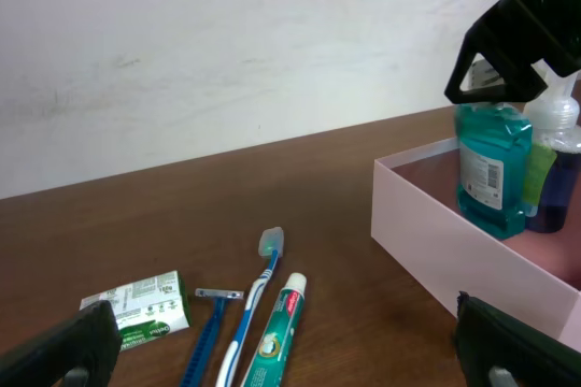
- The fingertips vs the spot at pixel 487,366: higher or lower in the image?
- higher
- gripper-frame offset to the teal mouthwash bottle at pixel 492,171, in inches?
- right 7.7 in, then down 2.1 in, then forward 9.4 in
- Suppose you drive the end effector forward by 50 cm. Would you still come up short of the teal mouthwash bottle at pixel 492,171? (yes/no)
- no
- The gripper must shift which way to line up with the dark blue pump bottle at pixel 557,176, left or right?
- right
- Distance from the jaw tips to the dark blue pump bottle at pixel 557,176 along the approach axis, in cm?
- 22.9 cm
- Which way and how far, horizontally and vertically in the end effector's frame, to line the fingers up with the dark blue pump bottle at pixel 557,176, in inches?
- right 10.0 in, then down 2.2 in
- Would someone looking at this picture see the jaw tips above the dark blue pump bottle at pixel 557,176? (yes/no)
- no
